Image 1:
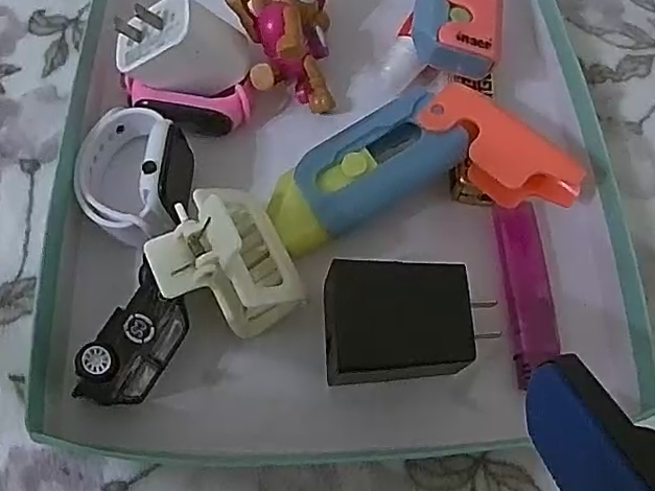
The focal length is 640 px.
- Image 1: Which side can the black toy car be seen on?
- left
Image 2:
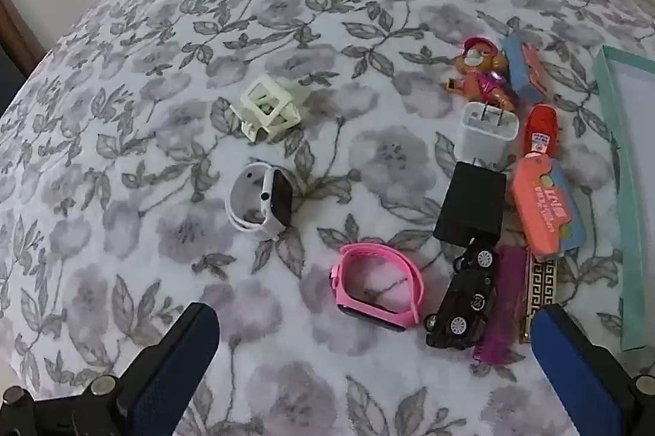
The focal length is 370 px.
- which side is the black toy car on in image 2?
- right
